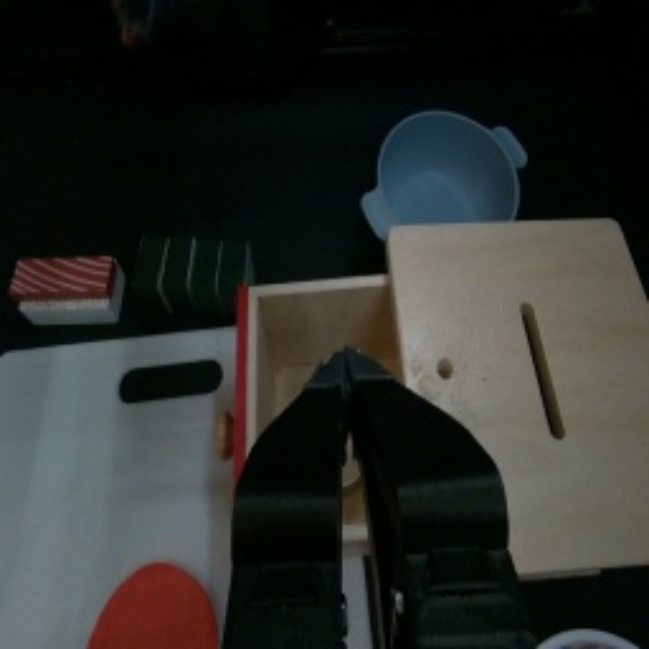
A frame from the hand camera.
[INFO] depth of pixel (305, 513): 71mm
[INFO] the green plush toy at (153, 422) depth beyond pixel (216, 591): no green plush toy in this image
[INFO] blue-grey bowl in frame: yes
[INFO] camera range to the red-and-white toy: 323mm
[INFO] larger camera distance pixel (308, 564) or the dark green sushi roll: the dark green sushi roll
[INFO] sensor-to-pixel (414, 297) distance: 228mm
